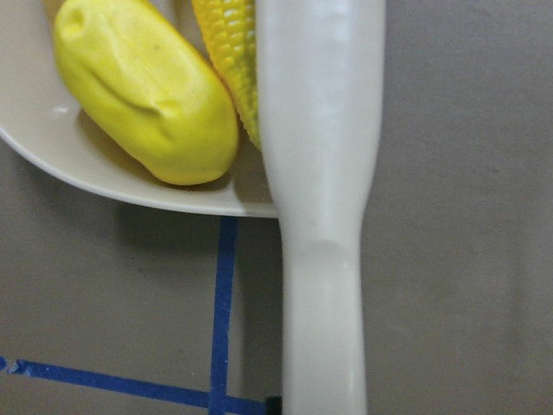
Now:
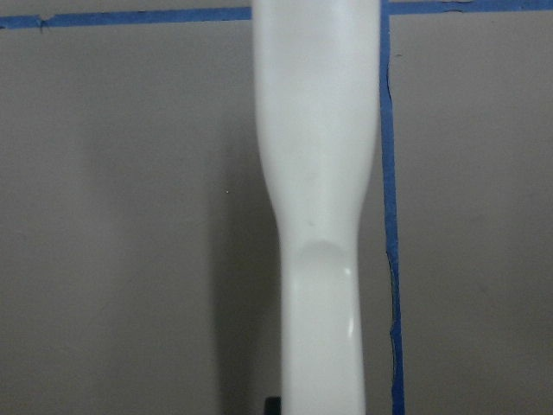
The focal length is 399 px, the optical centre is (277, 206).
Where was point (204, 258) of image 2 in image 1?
out of view
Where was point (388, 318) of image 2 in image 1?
out of view
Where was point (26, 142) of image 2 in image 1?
out of view
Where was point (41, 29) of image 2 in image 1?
out of view
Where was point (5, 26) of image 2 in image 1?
out of view
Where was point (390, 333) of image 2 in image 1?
out of view
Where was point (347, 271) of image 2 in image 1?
moved
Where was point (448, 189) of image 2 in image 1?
out of view
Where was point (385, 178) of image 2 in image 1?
out of view
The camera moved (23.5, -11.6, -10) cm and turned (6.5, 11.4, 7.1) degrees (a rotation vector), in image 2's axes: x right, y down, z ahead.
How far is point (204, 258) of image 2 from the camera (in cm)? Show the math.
Match in image 1: out of view, so can't triangulate
Estimated depth ~ 31.8 cm
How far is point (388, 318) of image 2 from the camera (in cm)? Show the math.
Match in image 1: out of view, so can't triangulate
Estimated depth ~ 32.3 cm
